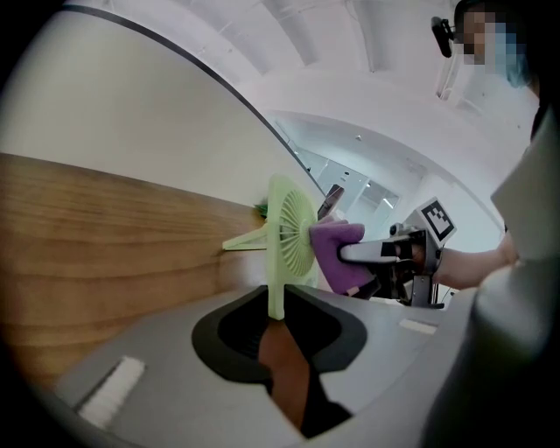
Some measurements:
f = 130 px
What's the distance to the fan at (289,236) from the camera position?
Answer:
Roughly 146 mm.
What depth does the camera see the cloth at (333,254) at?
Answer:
Roughly 172 mm.
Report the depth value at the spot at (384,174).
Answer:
Roughly 2590 mm.
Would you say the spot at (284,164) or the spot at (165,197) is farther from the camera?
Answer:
The spot at (284,164).
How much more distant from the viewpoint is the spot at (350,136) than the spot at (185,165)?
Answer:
Roughly 2470 mm.
